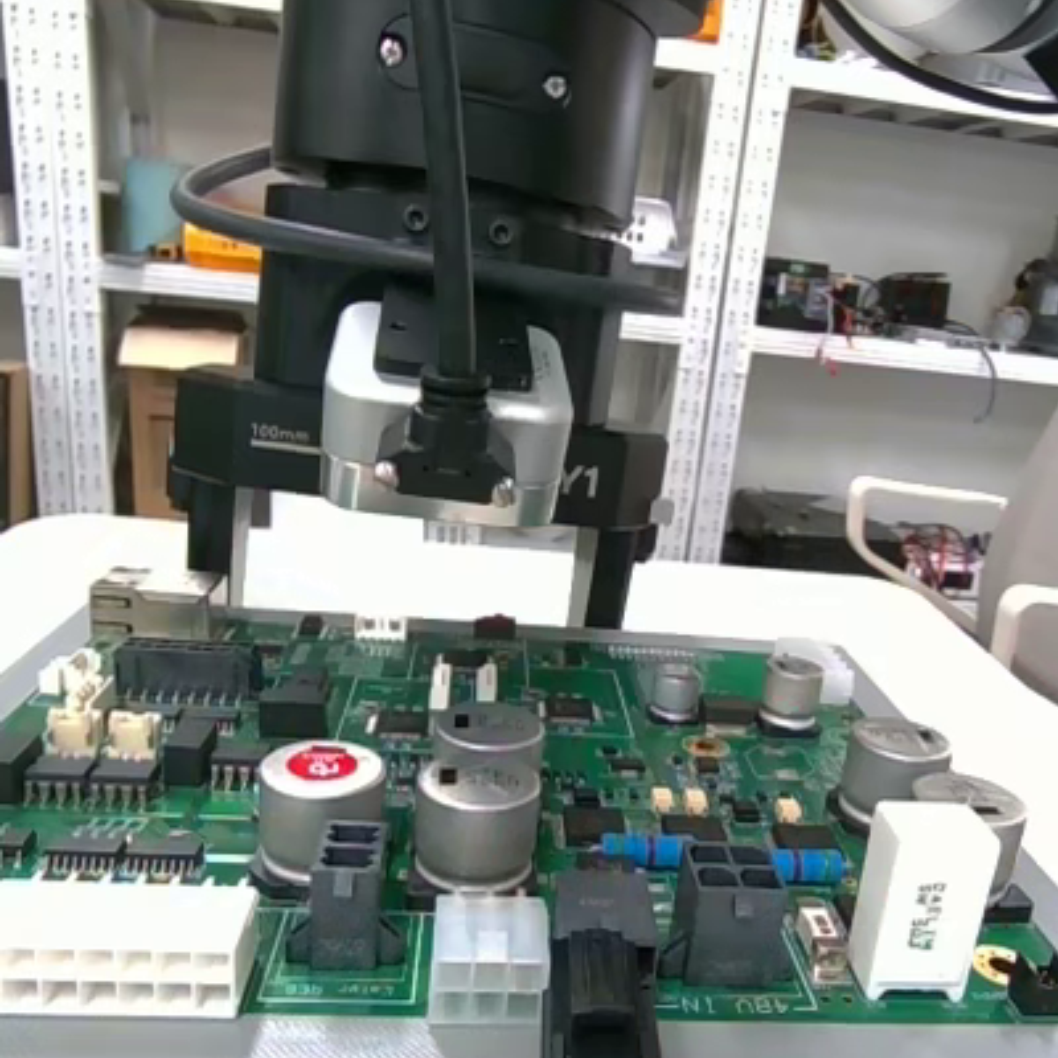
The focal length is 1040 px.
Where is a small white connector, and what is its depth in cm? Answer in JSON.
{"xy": [490, 966], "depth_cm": 13.5}
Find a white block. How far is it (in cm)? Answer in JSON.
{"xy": [927, 890], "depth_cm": 14.8}
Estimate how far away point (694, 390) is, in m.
2.05
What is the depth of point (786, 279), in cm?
230.7
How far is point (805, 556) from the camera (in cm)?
242.4
